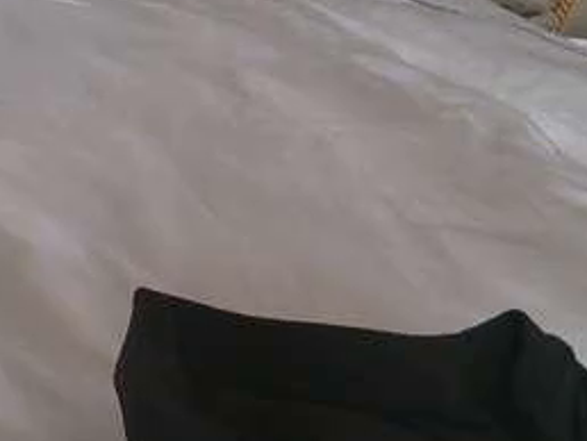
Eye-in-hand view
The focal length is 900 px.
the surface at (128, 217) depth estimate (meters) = 0.445
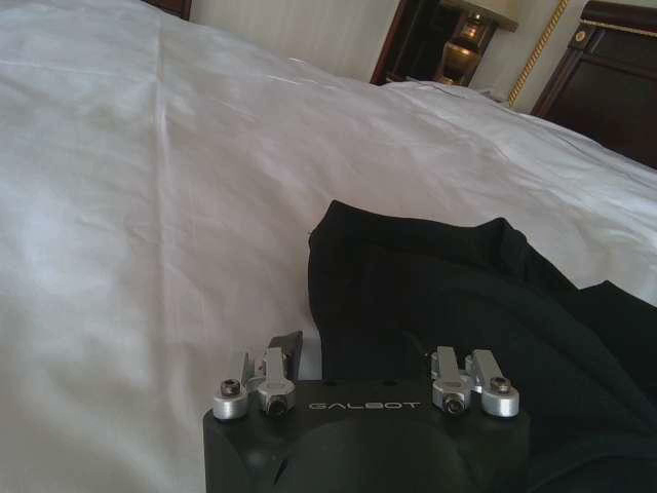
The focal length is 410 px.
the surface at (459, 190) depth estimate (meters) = 0.585
